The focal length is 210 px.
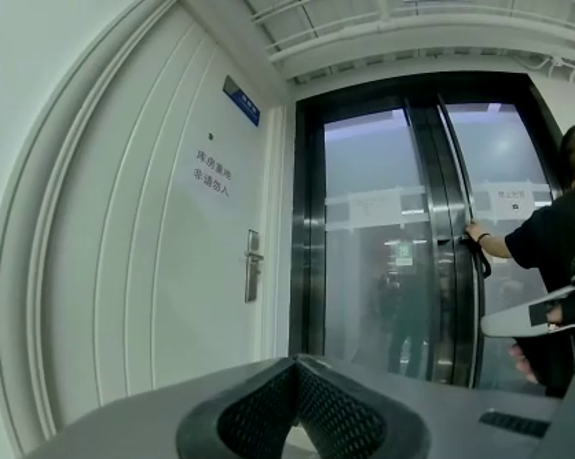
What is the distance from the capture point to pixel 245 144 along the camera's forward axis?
0.989 m

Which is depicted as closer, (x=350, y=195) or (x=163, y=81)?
(x=163, y=81)

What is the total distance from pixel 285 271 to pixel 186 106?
912 millimetres

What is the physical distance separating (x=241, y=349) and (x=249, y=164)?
872 mm

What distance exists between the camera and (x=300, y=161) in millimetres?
1450

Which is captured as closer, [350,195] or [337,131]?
[350,195]

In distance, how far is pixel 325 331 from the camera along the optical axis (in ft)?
3.843

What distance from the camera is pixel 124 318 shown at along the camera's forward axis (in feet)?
1.378

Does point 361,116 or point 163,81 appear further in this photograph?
point 361,116

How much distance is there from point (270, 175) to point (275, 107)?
523 mm

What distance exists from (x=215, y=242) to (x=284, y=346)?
2.326 feet

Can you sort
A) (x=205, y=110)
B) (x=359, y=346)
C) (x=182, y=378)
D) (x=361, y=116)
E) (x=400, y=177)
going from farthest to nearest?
(x=361, y=116), (x=400, y=177), (x=359, y=346), (x=205, y=110), (x=182, y=378)

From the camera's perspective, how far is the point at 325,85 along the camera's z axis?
156.7 cm

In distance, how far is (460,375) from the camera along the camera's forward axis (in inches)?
29.01

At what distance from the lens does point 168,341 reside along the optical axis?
0.517 meters

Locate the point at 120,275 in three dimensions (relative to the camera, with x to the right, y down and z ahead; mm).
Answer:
(-424, 106, 434)

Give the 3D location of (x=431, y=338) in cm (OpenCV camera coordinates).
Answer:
(79.2, 58.0, 89.8)

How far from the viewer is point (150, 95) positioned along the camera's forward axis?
54.1 cm

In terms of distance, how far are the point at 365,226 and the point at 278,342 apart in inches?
33.71

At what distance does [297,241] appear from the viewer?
1.300 metres

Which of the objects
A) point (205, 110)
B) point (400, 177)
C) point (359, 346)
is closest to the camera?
point (205, 110)

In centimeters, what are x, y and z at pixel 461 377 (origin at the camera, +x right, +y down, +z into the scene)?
(93.2, 75.6, 73.0)

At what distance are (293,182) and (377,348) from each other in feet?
3.847
